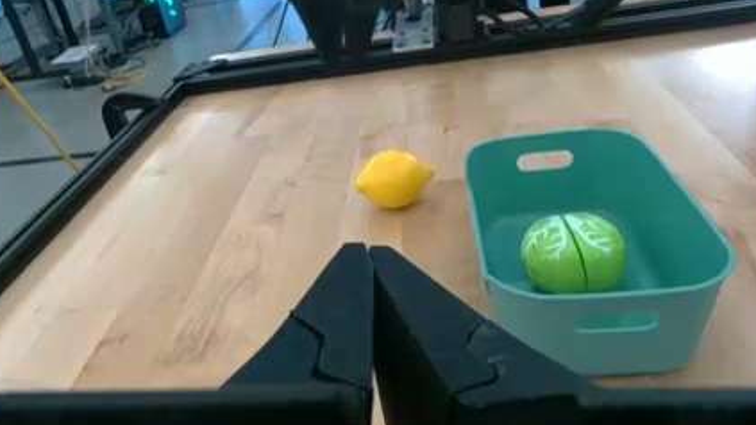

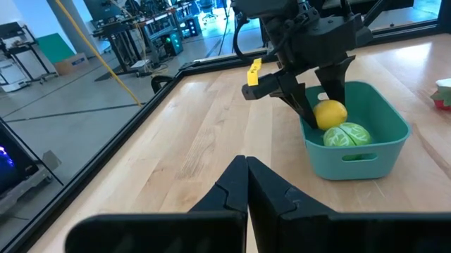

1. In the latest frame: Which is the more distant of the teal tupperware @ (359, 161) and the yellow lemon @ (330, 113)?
yellow lemon
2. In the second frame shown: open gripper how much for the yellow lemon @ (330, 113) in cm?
4.0
